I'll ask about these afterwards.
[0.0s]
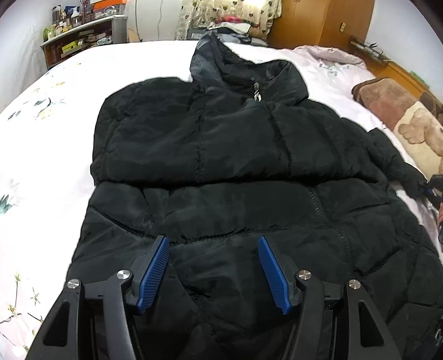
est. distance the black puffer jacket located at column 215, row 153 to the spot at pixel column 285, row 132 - 9.2 centimeters
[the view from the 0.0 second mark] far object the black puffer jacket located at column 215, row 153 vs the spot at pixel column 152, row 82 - The spot at pixel column 152, row 82
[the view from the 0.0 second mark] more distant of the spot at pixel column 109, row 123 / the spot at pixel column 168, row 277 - The spot at pixel column 109, row 123
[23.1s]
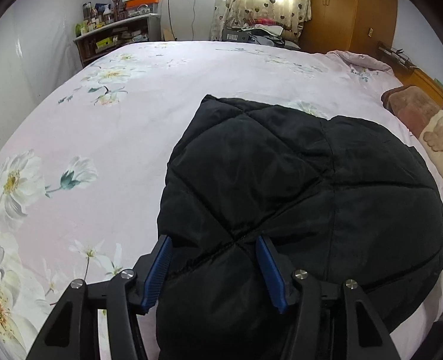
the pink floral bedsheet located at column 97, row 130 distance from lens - 24.0 centimeters
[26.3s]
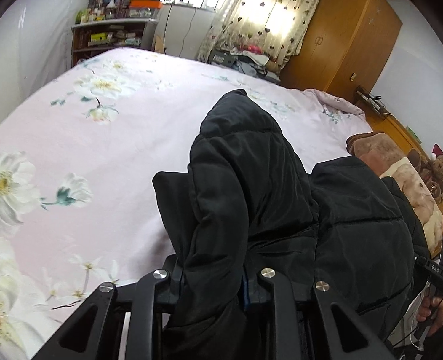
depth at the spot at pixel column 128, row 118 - 34.8 centimeters
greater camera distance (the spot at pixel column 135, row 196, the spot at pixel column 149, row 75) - The spot at pixel column 149, row 75
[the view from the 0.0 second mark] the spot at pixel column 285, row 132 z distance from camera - 19.8 centimeters
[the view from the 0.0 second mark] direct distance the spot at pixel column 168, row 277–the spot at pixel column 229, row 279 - 3.7 centimeters
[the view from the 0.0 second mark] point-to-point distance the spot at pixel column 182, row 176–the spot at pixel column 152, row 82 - 14.4 centimeters
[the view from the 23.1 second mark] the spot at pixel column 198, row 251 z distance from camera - 10.8 centimeters
